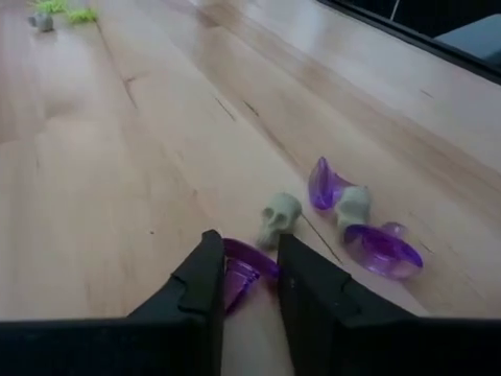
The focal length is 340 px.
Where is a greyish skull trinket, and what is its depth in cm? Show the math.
Pixel: (281, 215)
Edges: (262, 215), (293, 229)
Size in pixels = √((293 - 262)² + (229 - 215)²) = 34 px
True size ≈ 1.2 cm
Distance = focal length · true size / size in pixels = 340 · 1.2 / 34 = 12.0 cm
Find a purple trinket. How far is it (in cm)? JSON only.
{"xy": [242, 273], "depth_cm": 10.5}
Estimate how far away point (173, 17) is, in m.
0.26
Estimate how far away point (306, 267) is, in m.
0.08
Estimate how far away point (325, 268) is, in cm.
8.0
